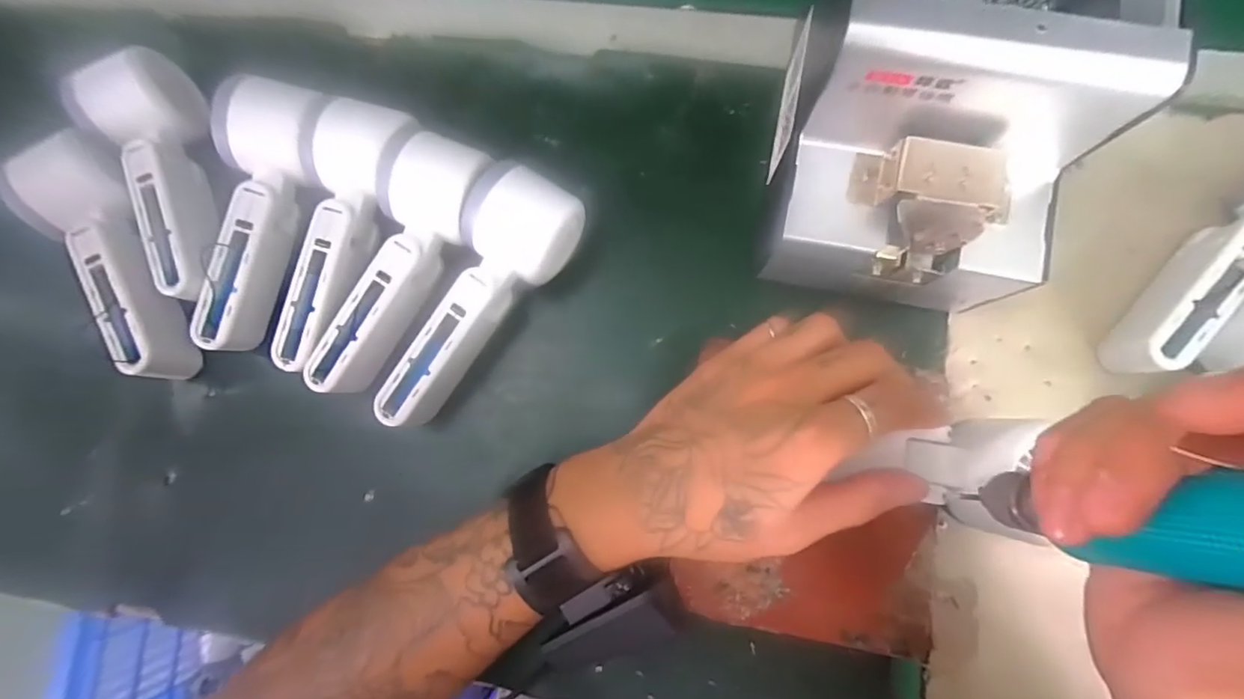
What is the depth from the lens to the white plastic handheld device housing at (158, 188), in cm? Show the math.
Edges: (81, 67), (197, 299)
Physical size parallel to the image plane ≈ 15.9 cm
Apparent size = √((197 - 81)² + (299 - 67)²) = 259 px
Focal length ≈ 540 px
Distance = focal length × physical size / apparent size = 540 × 15.9 / 259 = 33.2 cm
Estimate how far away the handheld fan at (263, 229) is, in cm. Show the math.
Edges: (271, 79), (225, 350)
Physical size parallel to the image plane ≈ 16.4 cm
Apparent size = √((271 - 225)² + (350 - 79)²) = 275 px
Distance = focal length × physical size / apparent size = 540 × 16.4 / 275 = 32.2 cm
